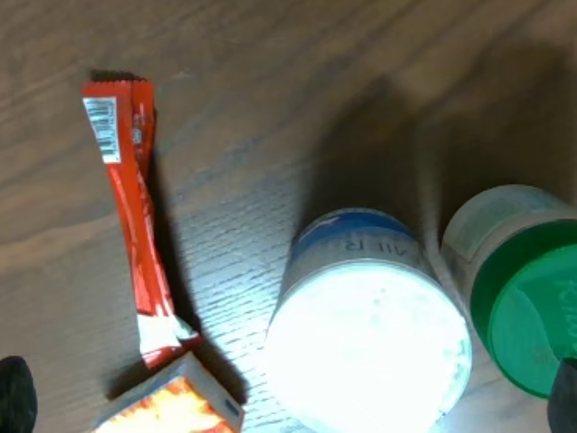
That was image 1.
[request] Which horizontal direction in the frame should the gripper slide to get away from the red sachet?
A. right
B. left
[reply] A
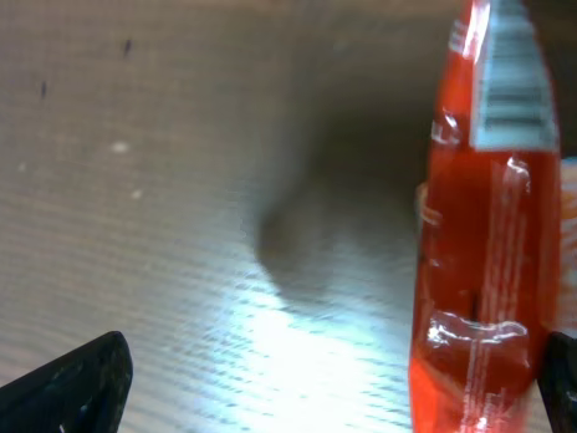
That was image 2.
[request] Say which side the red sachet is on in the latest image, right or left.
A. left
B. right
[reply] B
